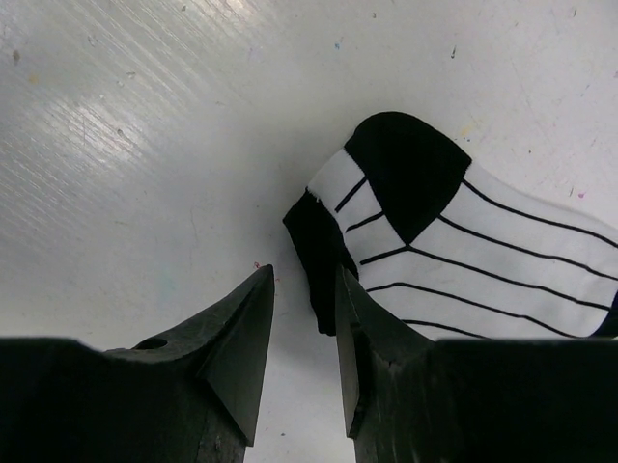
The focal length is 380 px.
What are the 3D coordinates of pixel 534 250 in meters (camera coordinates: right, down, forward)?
(0.109, 0.010, 0.189)

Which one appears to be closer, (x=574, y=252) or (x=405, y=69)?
(x=405, y=69)

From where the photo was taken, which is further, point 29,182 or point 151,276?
point 151,276

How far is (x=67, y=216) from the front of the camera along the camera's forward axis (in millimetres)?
140

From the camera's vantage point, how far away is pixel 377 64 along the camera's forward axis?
5.65 inches

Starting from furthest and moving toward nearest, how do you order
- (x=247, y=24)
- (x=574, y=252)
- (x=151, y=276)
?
(x=574, y=252)
(x=151, y=276)
(x=247, y=24)

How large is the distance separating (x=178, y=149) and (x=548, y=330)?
212mm

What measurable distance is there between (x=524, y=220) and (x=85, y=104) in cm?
19.1

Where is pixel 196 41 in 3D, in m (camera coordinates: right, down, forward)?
(-0.041, -0.064, 0.129)

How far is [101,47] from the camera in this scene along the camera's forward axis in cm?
12.4

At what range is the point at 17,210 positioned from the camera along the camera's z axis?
0.136m

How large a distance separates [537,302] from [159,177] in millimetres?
196

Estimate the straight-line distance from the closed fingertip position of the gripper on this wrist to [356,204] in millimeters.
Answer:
38

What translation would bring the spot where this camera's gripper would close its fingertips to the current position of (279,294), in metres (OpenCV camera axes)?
(-0.011, 0.011, 0.020)

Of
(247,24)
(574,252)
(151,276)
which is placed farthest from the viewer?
(574,252)

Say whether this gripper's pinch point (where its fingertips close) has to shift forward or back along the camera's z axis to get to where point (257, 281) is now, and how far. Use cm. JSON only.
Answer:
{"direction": "back", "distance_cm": 2.5}

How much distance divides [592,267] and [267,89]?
7.51 inches

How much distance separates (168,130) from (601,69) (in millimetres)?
182

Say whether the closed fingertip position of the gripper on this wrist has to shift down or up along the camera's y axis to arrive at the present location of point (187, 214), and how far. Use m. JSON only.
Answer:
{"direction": "up", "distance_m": 0.024}

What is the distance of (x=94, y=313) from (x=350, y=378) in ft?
0.382

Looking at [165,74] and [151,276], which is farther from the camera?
[151,276]

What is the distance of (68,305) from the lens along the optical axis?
0.498ft

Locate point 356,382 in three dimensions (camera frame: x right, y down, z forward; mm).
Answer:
(9, 33, 82)

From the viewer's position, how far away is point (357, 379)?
0.079 metres

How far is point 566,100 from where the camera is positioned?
0.165 m

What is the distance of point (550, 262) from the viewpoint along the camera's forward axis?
7.65 inches

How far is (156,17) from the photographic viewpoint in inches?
4.90
